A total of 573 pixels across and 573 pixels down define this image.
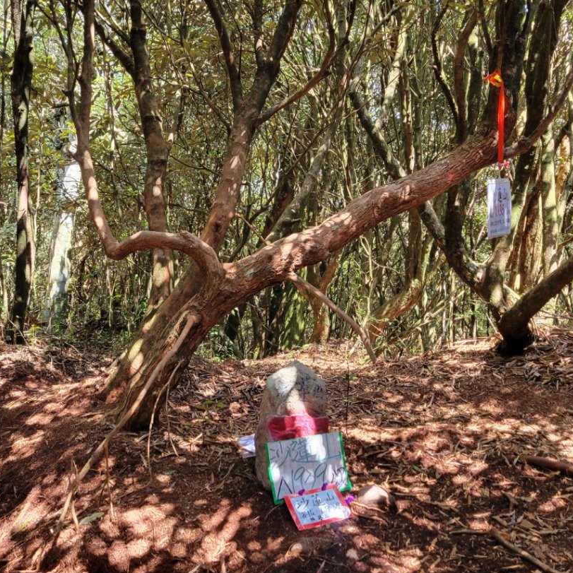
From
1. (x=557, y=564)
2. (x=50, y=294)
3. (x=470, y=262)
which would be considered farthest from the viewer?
(x=50, y=294)

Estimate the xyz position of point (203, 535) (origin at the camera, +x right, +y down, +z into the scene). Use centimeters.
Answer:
(-35, 106, 232)

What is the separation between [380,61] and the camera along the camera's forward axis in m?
5.16

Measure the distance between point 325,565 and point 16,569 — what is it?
129 centimetres

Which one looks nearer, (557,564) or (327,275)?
(557,564)

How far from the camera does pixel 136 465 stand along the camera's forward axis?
2776 mm

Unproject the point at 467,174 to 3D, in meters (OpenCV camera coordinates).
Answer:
(1.18, -0.73, 3.34)

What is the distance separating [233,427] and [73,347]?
2315 millimetres

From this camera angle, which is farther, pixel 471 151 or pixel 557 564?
pixel 471 151

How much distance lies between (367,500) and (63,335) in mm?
3912

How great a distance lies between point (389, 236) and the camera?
7.69 metres

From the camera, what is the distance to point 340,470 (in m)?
2.63

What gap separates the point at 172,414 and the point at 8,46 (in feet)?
21.1

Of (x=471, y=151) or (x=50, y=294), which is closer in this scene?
(x=471, y=151)

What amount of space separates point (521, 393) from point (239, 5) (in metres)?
4.16

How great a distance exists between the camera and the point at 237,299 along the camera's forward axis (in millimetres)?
2910

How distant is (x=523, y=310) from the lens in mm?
3735

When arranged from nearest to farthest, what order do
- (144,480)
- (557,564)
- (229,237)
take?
(557,564) < (144,480) < (229,237)

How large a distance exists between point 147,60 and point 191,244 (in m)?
2.02

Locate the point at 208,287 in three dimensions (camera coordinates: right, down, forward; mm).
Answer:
(-421, 1, 2860)

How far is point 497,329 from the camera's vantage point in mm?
4097

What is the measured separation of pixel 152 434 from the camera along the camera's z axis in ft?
10.0

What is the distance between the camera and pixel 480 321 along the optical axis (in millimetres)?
10342
